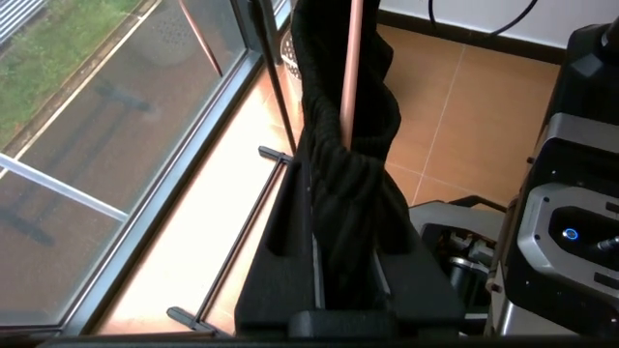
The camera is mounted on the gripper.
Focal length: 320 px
Q1. how far away is the spot at [261, 213] from the camera in this shot
I need it in feet.
A1. 4.4

Q2. How far does the spot at [98, 37] lie from the point of view of this shot (feet)?
A2. 3.0

Q3. So how far is the spot at [173, 264] from the spot at [98, 37] (feet)?
A3. 2.8

Q4. The spot at [484, 89] and the spot at [173, 264]: which of them is farther from the lens?
A4. spot at [484, 89]

Q5. Tell me the distance from the viewpoint to the spot at [550, 276]. I need it in feet.
A5. 1.4

